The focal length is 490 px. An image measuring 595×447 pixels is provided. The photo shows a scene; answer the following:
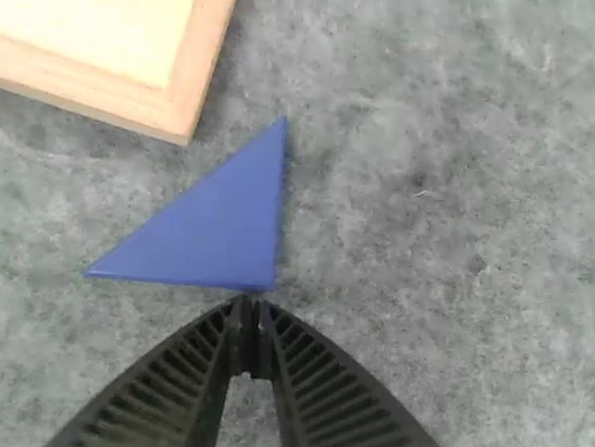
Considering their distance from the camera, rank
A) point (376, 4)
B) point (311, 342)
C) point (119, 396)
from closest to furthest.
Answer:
point (119, 396), point (311, 342), point (376, 4)

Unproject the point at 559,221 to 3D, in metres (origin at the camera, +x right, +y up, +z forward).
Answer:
(0.081, 0.001, 0.154)

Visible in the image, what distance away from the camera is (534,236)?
15.2 centimetres

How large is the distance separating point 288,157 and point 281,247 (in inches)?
1.04

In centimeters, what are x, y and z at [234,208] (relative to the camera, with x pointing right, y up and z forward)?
(-1.7, 0.4, 12.8)

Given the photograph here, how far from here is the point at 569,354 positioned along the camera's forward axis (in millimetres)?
148

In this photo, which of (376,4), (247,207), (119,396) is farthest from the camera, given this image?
(376,4)

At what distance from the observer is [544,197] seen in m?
0.154

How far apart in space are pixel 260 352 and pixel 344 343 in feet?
0.099

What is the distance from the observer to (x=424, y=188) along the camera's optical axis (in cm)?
14.8

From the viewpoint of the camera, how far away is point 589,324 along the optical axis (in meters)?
0.150

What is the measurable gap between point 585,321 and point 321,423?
0.347ft

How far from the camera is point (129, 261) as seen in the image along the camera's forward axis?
12.1 centimetres

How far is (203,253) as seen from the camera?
0.125 m

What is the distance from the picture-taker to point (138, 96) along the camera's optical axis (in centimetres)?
12.7

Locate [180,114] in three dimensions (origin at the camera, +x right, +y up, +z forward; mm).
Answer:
(-31, 28, 128)

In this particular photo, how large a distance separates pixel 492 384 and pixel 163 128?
11.6 centimetres

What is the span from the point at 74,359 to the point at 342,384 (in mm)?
70

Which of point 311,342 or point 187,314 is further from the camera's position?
point 187,314

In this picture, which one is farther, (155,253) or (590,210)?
(590,210)

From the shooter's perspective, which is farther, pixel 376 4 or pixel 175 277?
pixel 376 4

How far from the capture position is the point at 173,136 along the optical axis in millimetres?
128

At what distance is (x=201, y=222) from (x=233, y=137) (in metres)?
0.029
